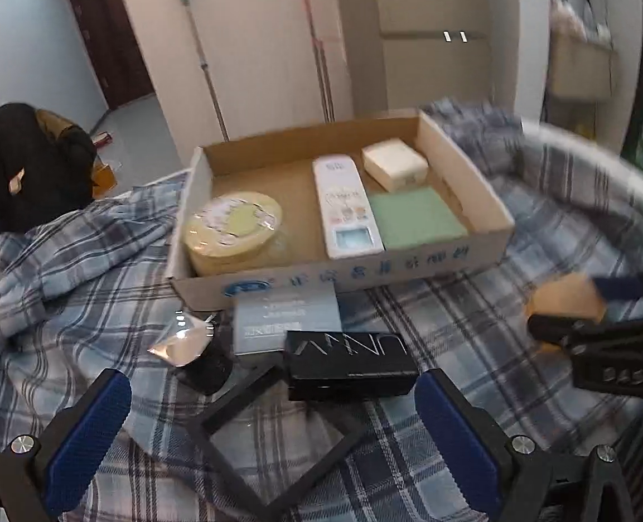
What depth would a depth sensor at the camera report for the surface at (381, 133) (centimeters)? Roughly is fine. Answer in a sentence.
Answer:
Looking through the camera, the surface at (381, 133) is about 34 cm away.
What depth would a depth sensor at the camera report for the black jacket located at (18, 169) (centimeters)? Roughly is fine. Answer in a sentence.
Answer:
Looking through the camera, the black jacket located at (18, 169) is about 90 cm away.
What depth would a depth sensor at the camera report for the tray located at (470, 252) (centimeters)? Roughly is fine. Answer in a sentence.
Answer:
Looking through the camera, the tray located at (470, 252) is about 22 cm away.
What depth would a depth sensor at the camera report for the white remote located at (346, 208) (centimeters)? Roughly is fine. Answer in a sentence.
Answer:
Looking through the camera, the white remote located at (346, 208) is about 27 cm away.
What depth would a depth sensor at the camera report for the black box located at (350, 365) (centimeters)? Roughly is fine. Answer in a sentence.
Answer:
Looking through the camera, the black box located at (350, 365) is about 16 cm away.
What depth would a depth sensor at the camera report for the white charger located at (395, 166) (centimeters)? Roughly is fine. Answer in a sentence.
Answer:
Looking through the camera, the white charger located at (395, 166) is about 30 cm away.
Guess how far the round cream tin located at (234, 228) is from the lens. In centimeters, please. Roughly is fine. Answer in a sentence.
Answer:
The photo places the round cream tin located at (234, 228) at a depth of 22 cm.
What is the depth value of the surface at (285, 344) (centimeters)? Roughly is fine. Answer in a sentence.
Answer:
From the look of it, the surface at (285, 344) is 17 cm from the camera.
